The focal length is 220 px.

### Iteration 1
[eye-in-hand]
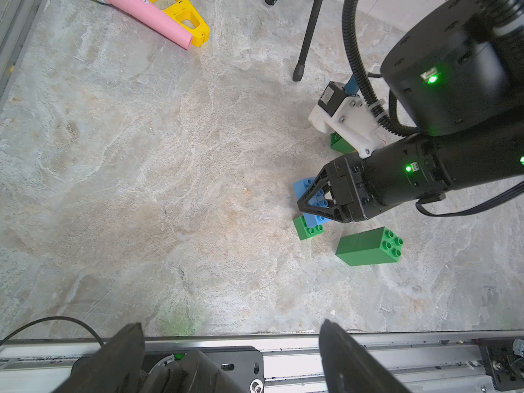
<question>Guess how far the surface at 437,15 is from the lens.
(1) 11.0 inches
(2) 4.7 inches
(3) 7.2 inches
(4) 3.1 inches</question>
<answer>3</answer>

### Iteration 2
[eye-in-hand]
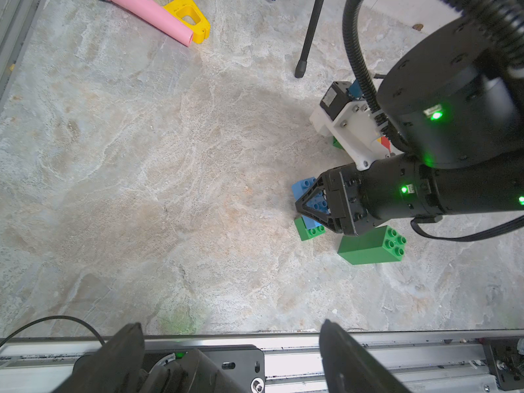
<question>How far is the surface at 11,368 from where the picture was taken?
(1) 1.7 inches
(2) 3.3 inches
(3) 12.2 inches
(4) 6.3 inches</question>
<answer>4</answer>
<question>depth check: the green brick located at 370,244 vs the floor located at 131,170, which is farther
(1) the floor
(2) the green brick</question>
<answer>2</answer>
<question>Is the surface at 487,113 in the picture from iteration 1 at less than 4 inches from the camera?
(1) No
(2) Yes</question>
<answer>1</answer>
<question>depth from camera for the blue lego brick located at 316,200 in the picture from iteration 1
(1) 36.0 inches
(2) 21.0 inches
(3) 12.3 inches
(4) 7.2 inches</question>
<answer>3</answer>
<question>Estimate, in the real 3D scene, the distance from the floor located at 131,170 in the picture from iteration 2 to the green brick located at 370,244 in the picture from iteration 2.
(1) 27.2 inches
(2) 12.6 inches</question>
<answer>2</answer>
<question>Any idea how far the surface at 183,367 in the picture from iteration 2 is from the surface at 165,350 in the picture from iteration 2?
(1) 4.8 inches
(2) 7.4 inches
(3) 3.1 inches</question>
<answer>1</answer>
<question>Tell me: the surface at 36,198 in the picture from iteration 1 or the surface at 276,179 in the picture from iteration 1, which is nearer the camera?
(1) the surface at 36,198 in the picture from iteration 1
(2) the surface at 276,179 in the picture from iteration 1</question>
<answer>1</answer>
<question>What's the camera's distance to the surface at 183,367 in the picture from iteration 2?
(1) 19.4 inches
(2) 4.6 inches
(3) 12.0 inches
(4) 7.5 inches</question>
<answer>2</answer>
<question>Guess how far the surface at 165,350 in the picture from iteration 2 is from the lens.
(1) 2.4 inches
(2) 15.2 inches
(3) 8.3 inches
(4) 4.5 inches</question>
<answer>3</answer>
